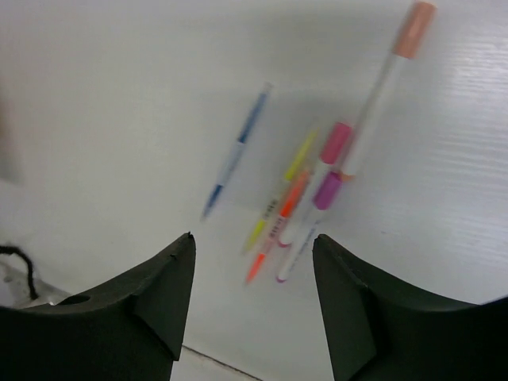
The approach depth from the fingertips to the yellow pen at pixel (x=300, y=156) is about 106 millimeters.
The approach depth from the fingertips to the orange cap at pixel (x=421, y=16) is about 121 millimeters.
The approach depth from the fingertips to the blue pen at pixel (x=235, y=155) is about 127 millimeters.
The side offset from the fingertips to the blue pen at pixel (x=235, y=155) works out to 18 millimeters left.
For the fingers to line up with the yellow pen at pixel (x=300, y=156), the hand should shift 36 millimeters right.
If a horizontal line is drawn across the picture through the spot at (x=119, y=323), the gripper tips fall above it.
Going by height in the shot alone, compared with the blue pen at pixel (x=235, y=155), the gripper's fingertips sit lower.
